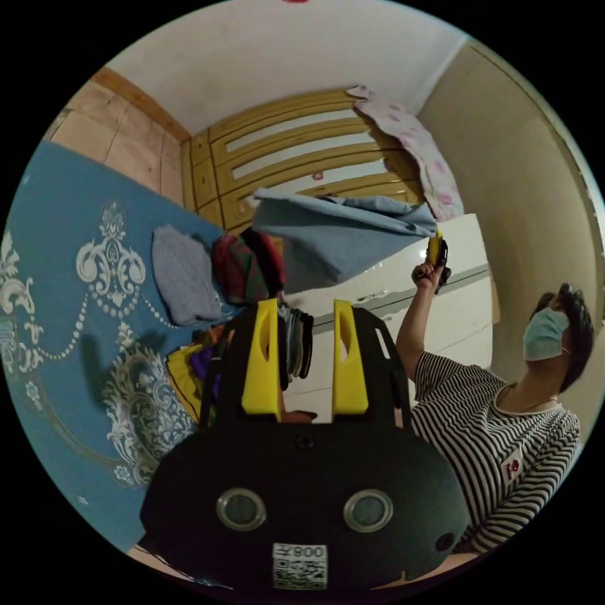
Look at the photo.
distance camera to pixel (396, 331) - 128.4 cm
